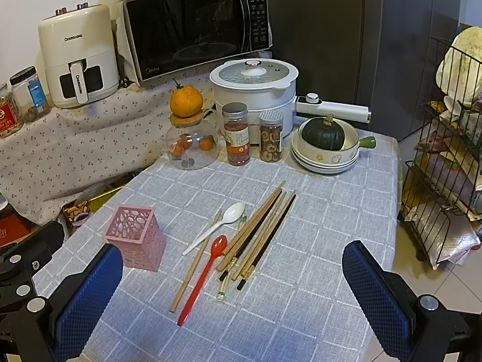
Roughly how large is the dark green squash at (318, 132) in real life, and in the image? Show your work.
Actual span: about 9.9 cm
Edges: (301, 132), (344, 132)
Span in the image = 344 - 301 = 43 px
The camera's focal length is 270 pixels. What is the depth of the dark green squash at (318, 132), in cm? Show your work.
Distance = focal length * actual span / span in the image = 270 * 9.9 / 43 = 62.2 cm
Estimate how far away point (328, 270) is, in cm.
43.9
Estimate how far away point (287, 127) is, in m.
0.725
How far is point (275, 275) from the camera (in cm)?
44.4
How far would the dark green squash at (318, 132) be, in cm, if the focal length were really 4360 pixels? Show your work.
Distance = focal length * actual span / span in the image = 4360 * 9.9 / 43 = 1003.8 cm
